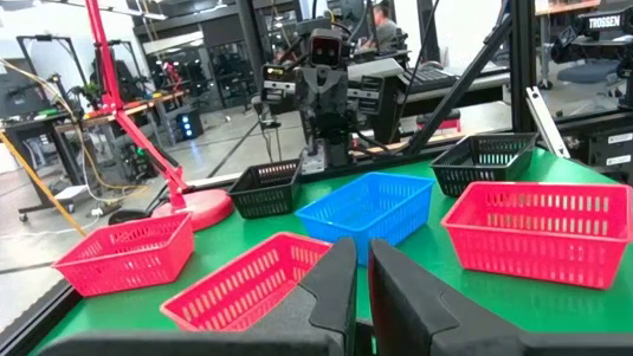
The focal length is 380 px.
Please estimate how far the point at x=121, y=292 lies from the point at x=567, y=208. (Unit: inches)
21.0 inches
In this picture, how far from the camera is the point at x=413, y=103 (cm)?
110.0 centimeters
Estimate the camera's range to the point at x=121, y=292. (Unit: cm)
48.6 centimeters
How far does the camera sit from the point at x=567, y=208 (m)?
0.392 meters
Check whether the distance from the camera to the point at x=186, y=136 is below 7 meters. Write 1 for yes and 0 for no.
1
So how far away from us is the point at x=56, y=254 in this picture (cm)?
284.9 centimeters
